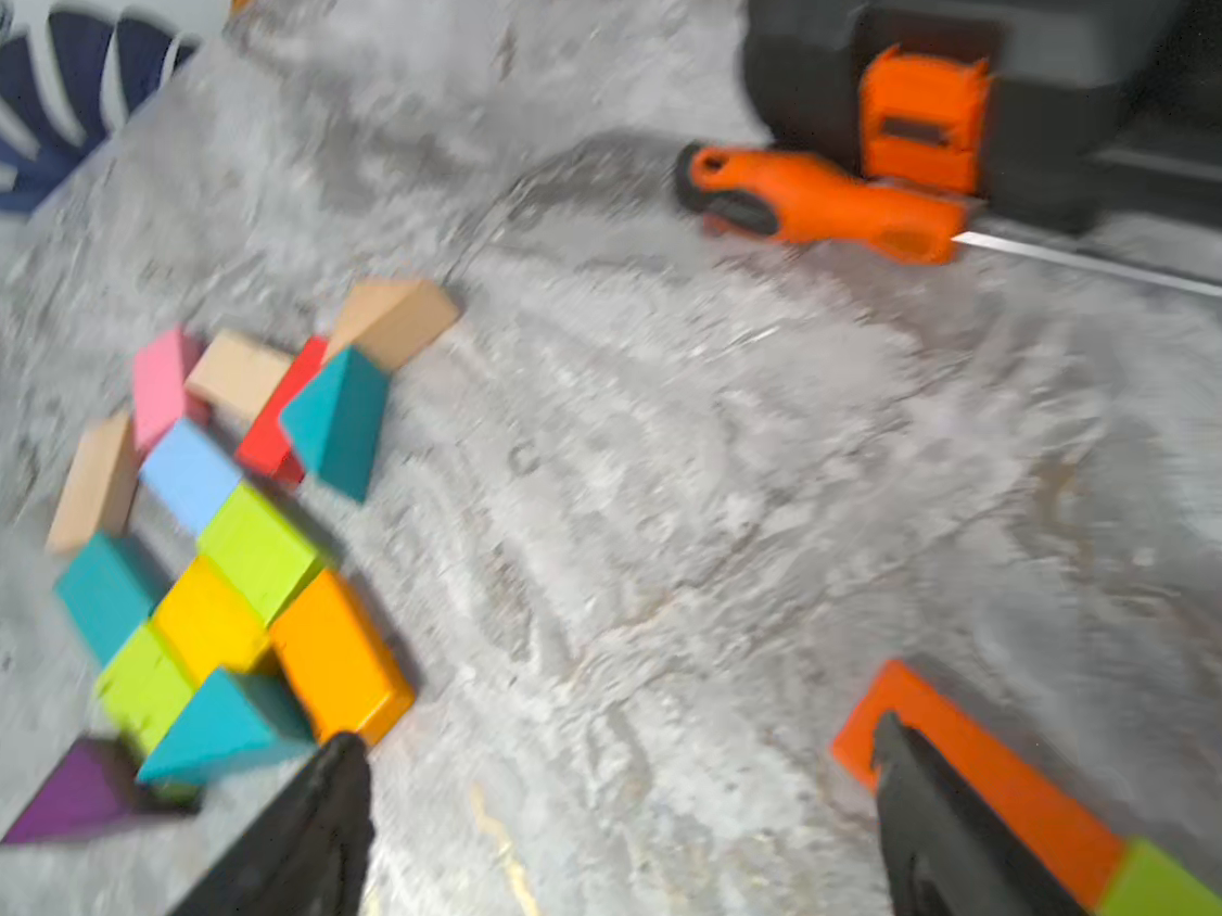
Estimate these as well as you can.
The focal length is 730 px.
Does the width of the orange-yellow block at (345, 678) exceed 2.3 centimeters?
yes
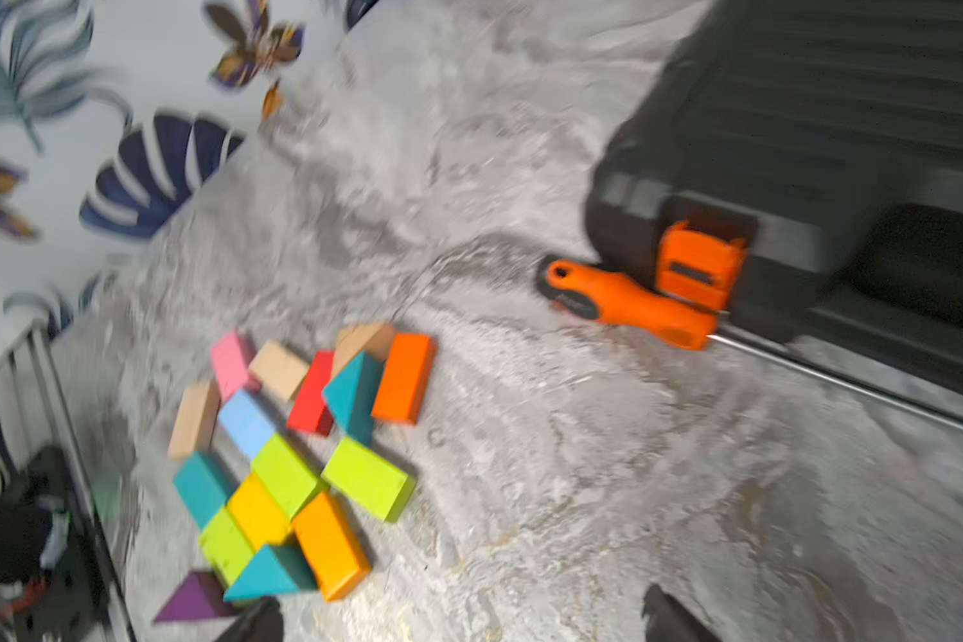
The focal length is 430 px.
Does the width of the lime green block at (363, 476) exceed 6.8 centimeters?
no
